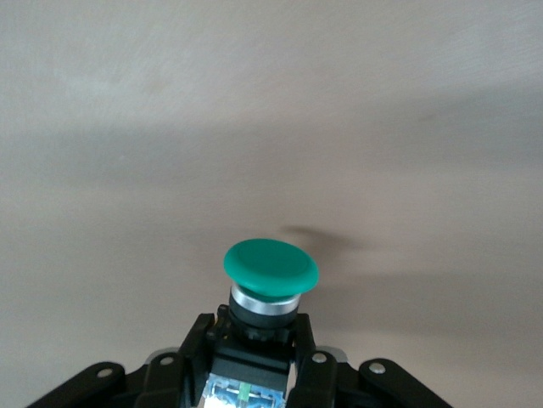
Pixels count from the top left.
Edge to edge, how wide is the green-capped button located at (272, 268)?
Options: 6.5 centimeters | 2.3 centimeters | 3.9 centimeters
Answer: 3.9 centimeters
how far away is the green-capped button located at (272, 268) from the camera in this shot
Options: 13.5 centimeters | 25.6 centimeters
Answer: 13.5 centimeters
